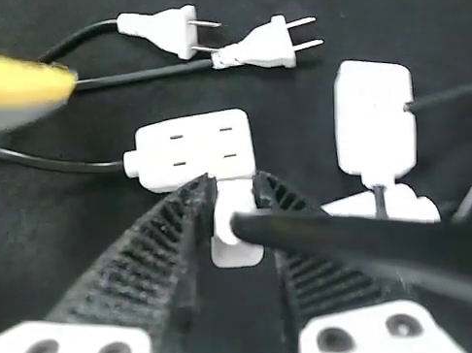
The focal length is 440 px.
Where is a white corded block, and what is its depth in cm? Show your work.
Location: (375, 129)
Edges: (373, 62), (377, 184)
Size in the image = sqrt((377 - 373)^2 + (184 - 62)^2) = 122 px
True size ≈ 5.5 cm
Depth = focal length * true size / size in the image = 440 * 5.5 / 122 = 19.8 cm
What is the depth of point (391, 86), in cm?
19.5
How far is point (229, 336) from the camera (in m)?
0.187
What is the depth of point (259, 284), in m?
0.193
